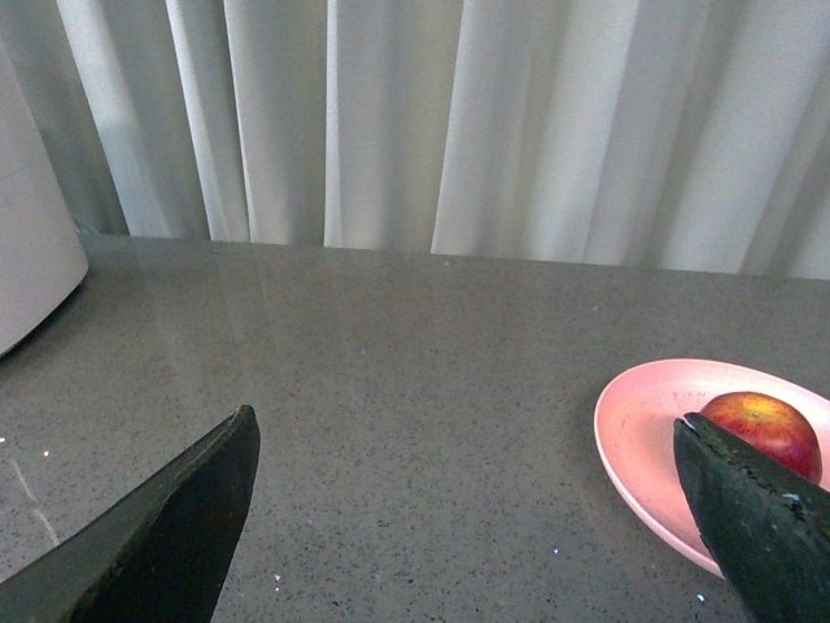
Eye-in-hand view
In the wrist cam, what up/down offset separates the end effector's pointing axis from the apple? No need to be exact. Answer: down 17 cm
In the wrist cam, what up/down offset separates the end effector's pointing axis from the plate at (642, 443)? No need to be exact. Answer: down 23 cm
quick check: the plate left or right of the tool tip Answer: right
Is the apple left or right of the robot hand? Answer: right
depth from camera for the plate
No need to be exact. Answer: 42 cm
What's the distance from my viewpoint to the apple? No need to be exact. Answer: 34 cm
